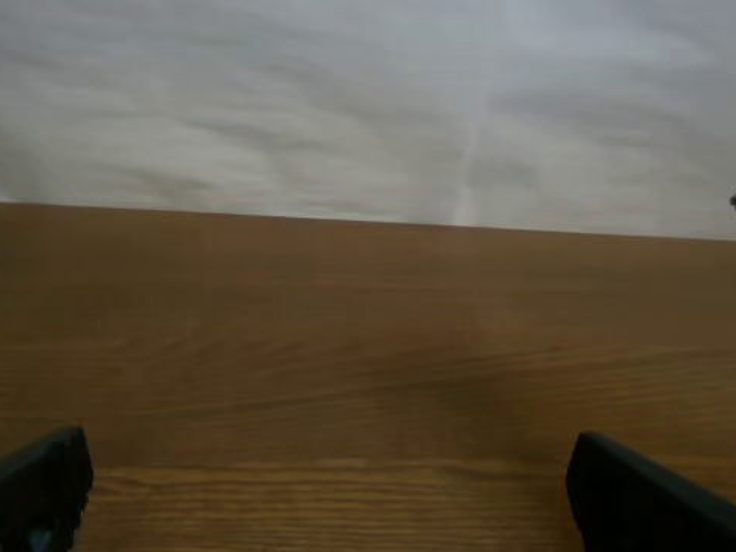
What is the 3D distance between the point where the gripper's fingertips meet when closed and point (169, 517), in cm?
21.5

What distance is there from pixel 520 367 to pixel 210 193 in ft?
1.355

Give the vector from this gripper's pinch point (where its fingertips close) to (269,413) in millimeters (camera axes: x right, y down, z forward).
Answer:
(-60, 59, 243)

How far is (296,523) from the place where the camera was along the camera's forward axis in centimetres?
27.2

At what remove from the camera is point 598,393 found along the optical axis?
1.368ft

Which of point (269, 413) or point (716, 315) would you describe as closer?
point (269, 413)

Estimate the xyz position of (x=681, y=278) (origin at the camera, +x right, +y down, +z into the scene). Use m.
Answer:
(0.383, 0.003, 0.643)

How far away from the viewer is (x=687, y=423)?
0.399 metres

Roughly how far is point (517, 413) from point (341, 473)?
0.488 ft

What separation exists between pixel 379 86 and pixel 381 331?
0.304 metres

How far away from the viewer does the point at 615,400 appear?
16.15 inches

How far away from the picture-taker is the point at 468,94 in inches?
23.89

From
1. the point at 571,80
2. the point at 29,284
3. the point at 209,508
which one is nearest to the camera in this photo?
the point at 209,508

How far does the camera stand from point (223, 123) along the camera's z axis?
57.1 centimetres

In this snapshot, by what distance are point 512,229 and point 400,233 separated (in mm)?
171

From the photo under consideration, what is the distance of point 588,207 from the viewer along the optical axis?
716 millimetres

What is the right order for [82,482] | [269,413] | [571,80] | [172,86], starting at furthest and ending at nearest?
[571,80] → [172,86] → [269,413] → [82,482]

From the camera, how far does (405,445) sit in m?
0.335

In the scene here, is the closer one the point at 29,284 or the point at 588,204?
the point at 29,284

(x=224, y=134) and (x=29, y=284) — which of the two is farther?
(x=224, y=134)

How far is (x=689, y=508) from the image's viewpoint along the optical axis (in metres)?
0.069

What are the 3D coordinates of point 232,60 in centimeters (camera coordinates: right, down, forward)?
(-15.1, -23.9, 54.0)

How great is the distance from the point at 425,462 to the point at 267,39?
18.06 inches

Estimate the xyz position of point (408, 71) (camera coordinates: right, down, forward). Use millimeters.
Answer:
(46, -237, 581)

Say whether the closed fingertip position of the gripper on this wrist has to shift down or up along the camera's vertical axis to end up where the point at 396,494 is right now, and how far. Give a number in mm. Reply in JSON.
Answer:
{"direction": "down", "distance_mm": 95}

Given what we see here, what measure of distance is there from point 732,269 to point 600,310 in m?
0.281

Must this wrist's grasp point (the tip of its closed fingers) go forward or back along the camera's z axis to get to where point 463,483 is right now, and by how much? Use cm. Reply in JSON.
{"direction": "forward", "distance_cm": 21.9}
